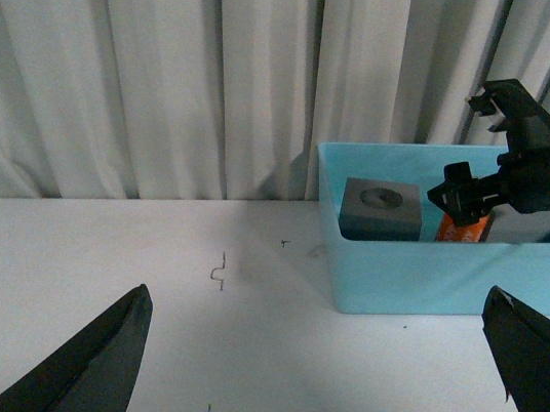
- Where in the image can you see the box? Answer in JSON.
- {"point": [435, 280]}
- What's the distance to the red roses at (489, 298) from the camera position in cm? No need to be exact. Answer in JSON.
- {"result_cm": null}
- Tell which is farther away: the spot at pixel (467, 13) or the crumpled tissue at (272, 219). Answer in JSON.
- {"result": null}
